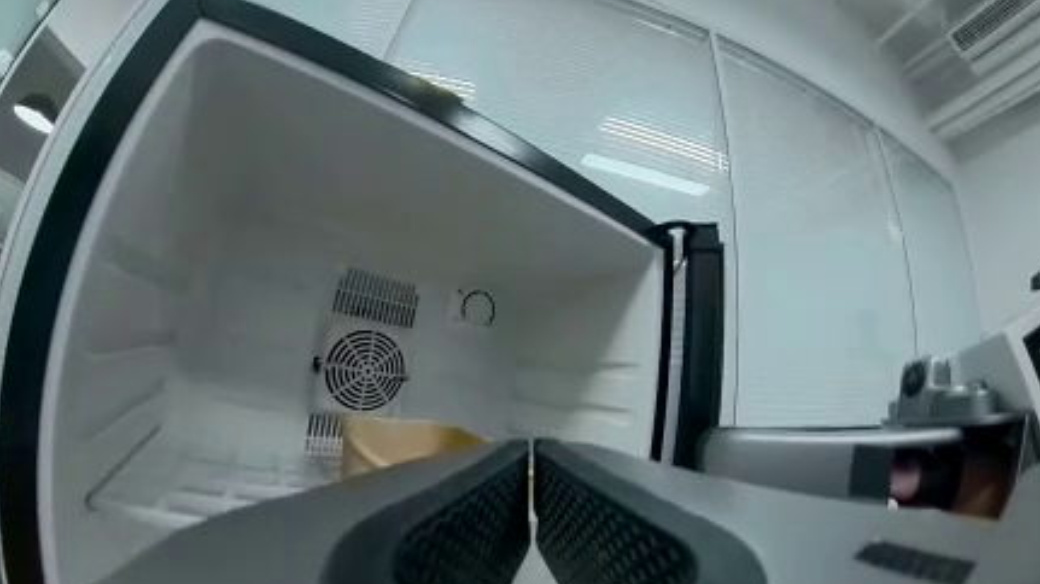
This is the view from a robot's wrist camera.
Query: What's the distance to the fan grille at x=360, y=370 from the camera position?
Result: ~33.5 centimetres.
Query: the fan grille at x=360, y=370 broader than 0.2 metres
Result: No.
